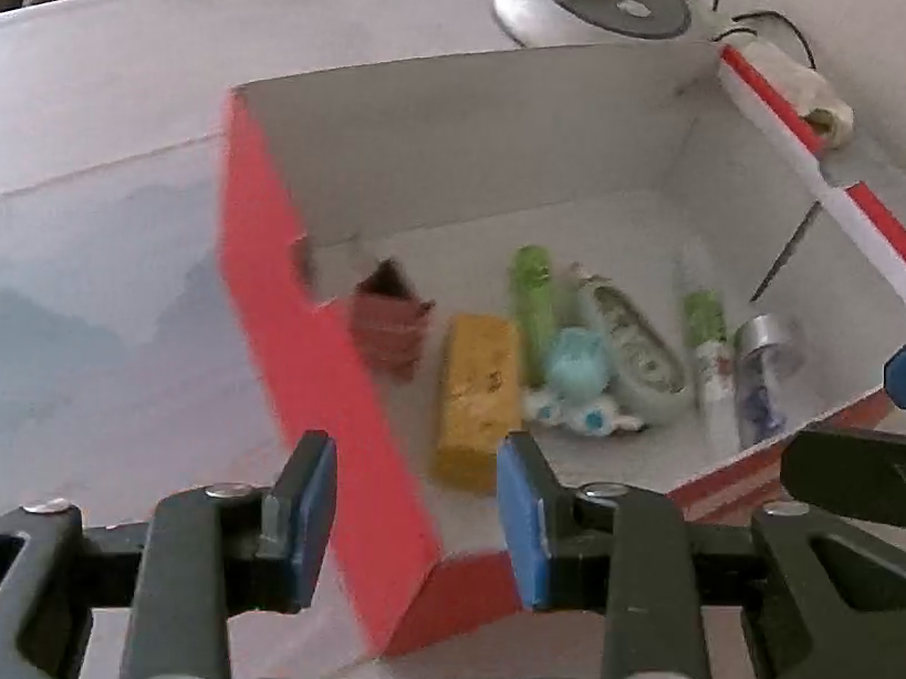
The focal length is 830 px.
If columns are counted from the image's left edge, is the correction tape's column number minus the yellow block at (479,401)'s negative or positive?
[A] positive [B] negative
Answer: A
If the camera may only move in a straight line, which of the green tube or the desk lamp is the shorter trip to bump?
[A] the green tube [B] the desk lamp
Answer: A
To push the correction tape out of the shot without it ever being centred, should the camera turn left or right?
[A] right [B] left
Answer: B
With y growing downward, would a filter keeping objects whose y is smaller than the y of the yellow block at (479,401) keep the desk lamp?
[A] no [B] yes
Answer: B
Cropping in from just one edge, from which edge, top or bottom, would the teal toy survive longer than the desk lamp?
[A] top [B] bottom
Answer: A
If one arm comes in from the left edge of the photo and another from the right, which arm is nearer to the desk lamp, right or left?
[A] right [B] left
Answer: A
